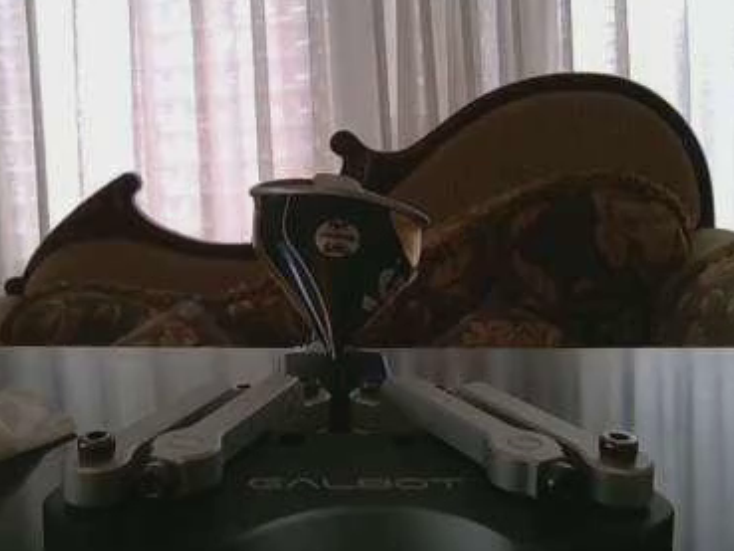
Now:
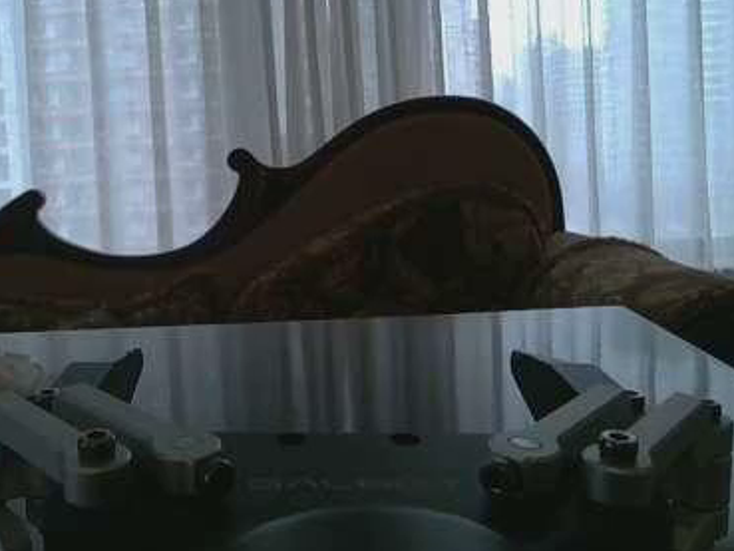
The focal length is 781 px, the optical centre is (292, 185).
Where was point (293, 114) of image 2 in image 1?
[405, 95]
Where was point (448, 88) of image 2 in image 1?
[578, 65]
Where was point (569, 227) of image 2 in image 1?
[720, 223]
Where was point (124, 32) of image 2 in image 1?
[231, 11]
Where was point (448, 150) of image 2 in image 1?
[577, 134]
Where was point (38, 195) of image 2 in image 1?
[135, 179]
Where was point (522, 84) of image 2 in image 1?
[664, 60]
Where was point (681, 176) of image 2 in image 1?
out of view
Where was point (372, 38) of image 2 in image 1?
[493, 12]
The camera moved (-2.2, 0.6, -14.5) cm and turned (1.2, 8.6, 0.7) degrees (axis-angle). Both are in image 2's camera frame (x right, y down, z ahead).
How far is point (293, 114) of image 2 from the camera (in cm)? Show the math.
In image 1: (405, 95)
Lens distortion: small
Without the rotation = (405, 95) rotated by (-1.2, -8.6, -0.7) degrees = (286, 112)
Disparity in x = 286 - 293 = -7 px, too small to triangulate
Depth ≈ 257.4 cm
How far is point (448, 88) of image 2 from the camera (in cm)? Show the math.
In image 1: (578, 65)
Lens distortion: small
Without the rotation = (578, 65) rotated by (-1.2, -8.6, -0.7) degrees = (449, 84)
Disparity in y = 84 - 88 = -4 px, too small to triangulate
Depth ≈ 257.5 cm
